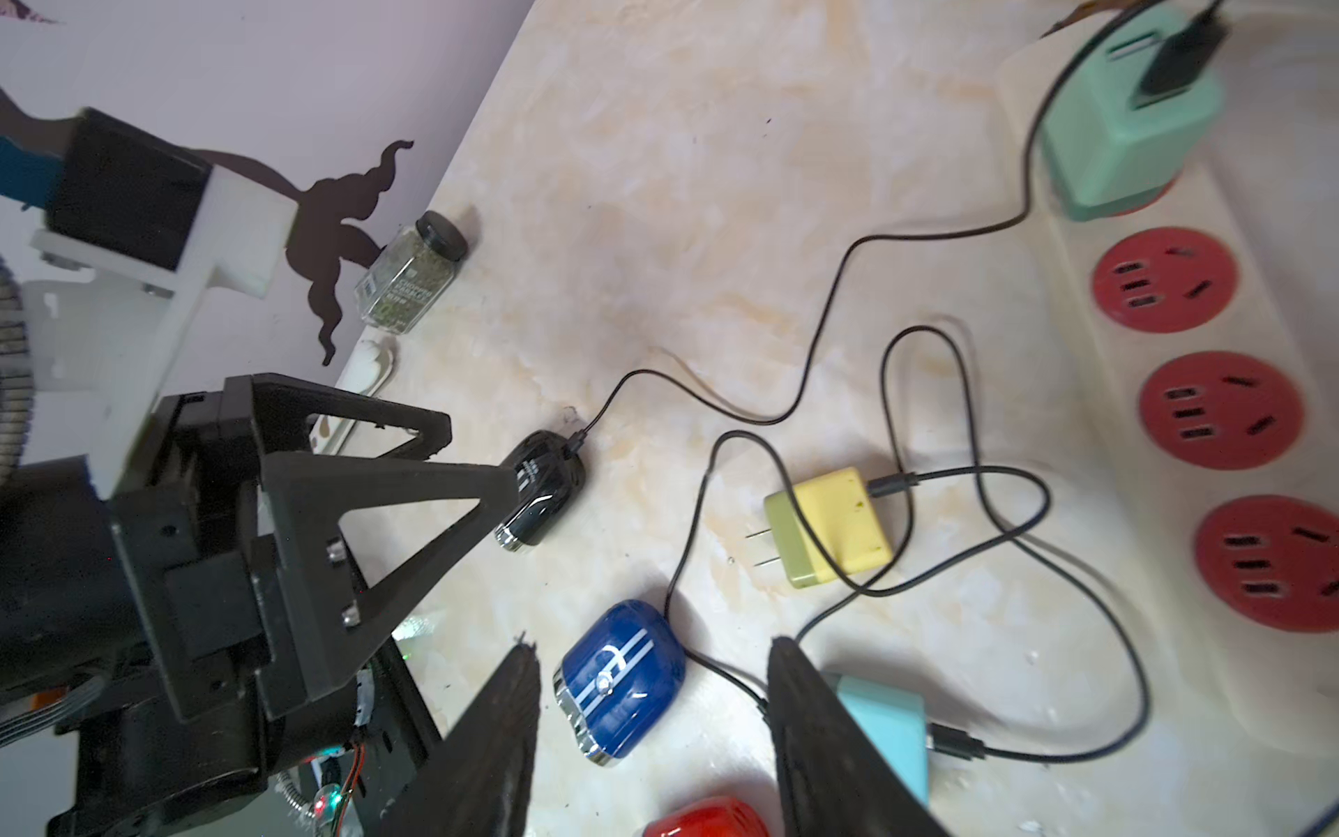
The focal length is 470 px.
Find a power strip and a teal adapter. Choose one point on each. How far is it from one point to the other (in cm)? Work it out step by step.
Power strip: at (1201, 437), depth ≈ 15.6 cm
Teal adapter: at (1118, 137), depth ≈ 14.3 cm
Offset across the image ≈ 9.5 cm
Depth offset = 15.6 − 14.3 = 1.3 cm
Straight-line distance = √(offset across the image² + depth offset²) = √(9.5² + 1.3²) = 9.6 cm
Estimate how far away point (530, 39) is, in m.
0.44
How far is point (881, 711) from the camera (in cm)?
18.9
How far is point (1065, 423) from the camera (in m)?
0.20
